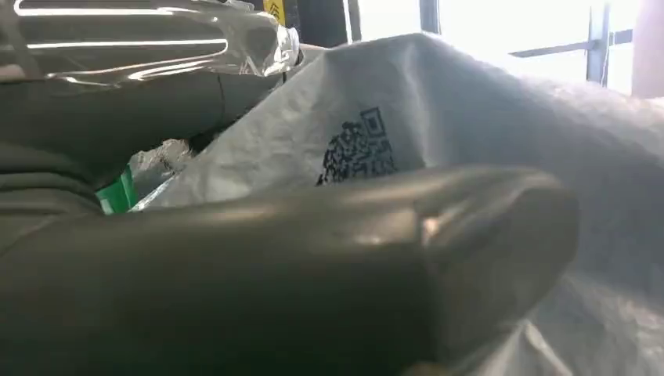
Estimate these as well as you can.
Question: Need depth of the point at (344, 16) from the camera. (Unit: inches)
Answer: 13.8 in

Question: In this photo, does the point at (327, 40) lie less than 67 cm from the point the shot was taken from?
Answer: Yes

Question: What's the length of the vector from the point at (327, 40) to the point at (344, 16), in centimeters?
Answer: 3.1 cm

